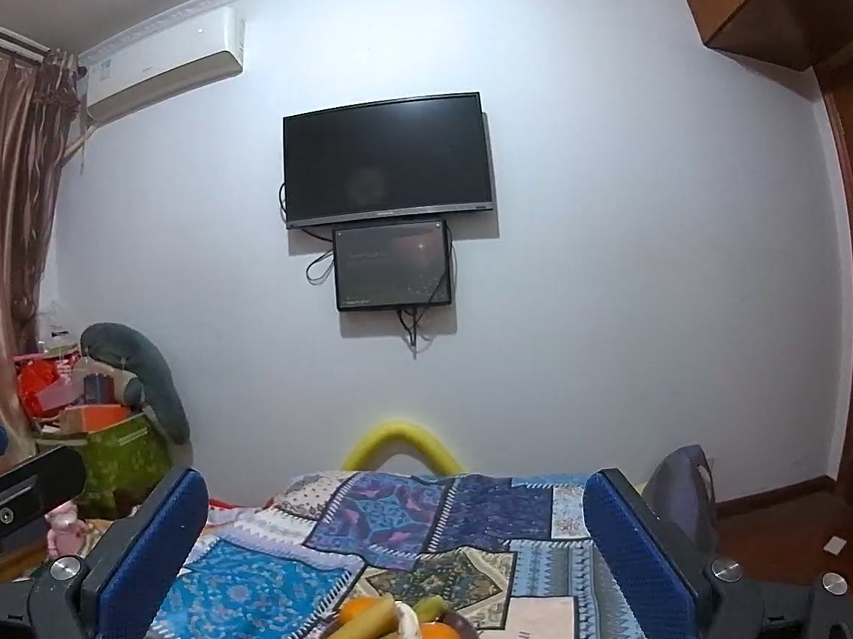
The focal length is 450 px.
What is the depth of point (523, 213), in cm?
148.2
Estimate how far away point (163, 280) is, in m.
1.72
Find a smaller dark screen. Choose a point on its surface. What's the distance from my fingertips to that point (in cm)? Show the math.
Where the fingertips would meet: at (396, 473), depth ≈ 12.9 cm
Smaller dark screen: at (391, 267), depth ≈ 149.7 cm
Forward = object depth - fingertip depth = 149.7 - 12.9 = 136.8 cm
Right of the fingertips ≈ -0.6 cm
Down from the fingertips ≈ -30.8 cm
Total distance = sqrt(forward^2 + right^2 + down^2) = sqrt(136.8^2 + (-0.6)^2 + (-30.8)^2) = 140.2 cm
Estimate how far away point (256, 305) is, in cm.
166.6
